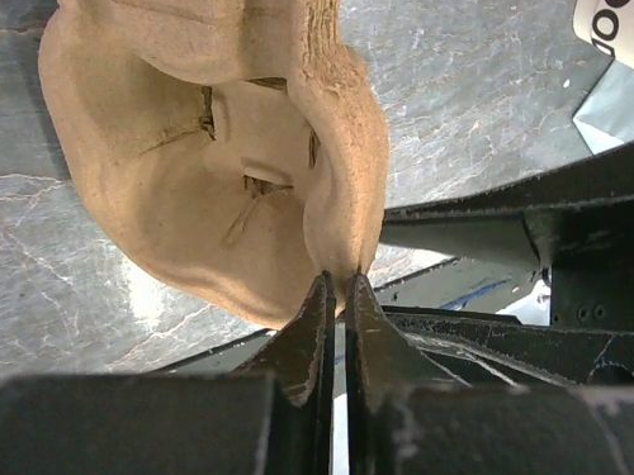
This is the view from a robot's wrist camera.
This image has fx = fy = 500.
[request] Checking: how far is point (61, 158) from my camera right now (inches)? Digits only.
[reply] 7
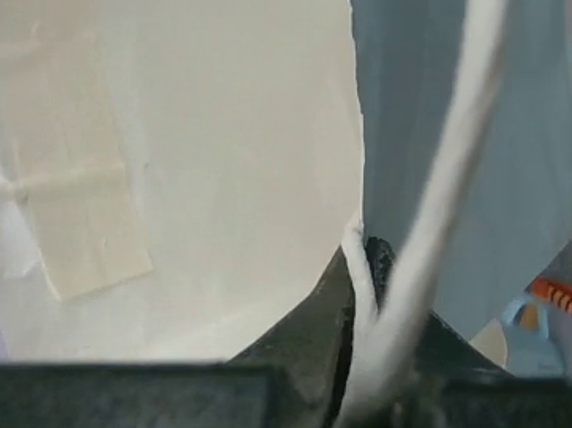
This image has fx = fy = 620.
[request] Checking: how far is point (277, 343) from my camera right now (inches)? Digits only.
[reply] 3
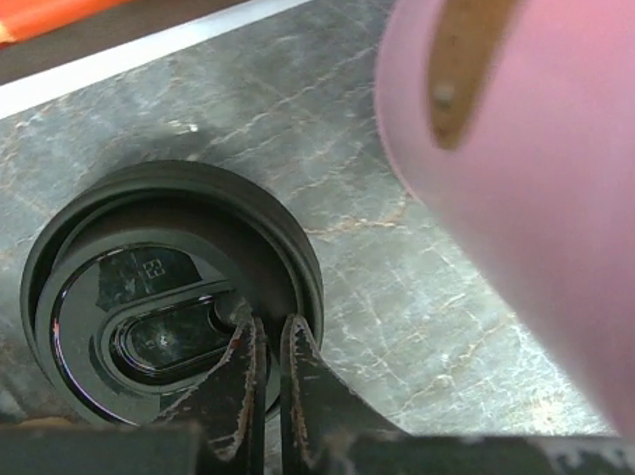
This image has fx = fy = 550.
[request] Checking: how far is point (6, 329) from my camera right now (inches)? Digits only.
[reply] 8
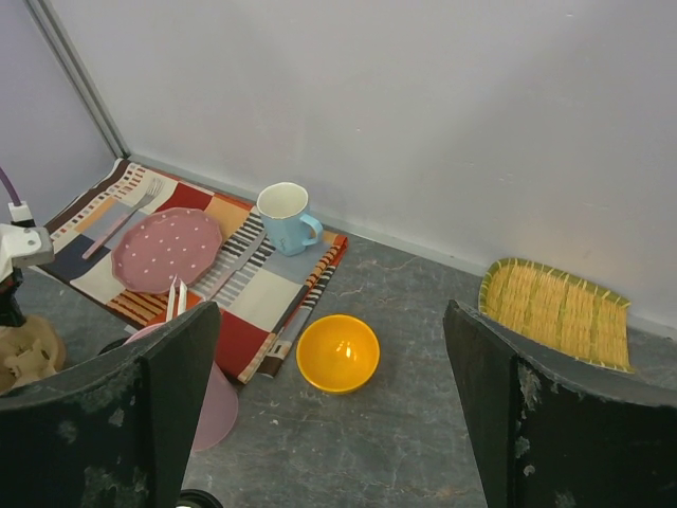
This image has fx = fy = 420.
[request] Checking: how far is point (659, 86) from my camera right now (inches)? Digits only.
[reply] 17
